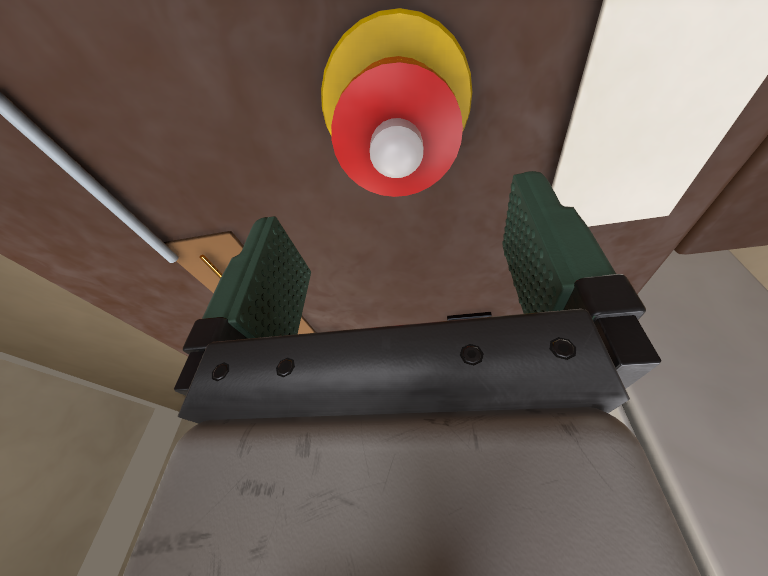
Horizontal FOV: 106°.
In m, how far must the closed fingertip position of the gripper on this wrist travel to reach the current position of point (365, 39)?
0.147

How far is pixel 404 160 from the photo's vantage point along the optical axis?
176mm

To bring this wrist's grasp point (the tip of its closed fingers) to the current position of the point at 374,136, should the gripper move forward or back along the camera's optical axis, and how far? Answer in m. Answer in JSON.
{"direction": "forward", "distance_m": 0.048}

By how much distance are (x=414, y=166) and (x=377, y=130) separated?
0.031m

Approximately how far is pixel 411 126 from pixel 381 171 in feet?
0.102

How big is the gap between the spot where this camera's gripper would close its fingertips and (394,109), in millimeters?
93

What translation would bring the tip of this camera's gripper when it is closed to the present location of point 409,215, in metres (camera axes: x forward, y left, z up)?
(0.185, -0.023, 0.053)

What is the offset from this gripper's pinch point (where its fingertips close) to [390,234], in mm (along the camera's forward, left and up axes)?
(208, -3, 37)

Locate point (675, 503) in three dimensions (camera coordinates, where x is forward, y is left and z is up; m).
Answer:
(0.815, -0.819, -0.606)

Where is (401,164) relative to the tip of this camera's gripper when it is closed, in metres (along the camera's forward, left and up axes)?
(0.049, -0.006, 0.051)

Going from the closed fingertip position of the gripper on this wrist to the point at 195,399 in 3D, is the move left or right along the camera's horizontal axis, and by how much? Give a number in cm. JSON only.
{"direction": "left", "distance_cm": 5.0}

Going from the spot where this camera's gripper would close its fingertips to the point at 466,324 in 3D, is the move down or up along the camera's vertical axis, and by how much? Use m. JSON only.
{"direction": "down", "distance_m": 0.033}

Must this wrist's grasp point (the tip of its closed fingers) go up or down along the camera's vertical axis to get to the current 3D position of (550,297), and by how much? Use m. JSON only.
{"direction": "down", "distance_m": 0.028}

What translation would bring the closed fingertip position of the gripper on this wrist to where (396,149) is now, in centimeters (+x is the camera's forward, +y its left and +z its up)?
(4.2, -0.3, 5.6)

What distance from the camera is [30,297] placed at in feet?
5.923

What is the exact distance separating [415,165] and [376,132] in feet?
0.100

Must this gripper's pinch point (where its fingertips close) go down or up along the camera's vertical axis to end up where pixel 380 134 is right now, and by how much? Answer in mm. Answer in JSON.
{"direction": "up", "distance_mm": 66}

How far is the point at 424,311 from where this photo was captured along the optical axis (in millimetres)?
468

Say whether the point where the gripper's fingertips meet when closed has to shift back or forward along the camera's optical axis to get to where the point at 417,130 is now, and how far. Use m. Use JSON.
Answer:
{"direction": "forward", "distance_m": 0.049}

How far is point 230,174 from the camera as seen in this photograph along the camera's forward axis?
0.279m
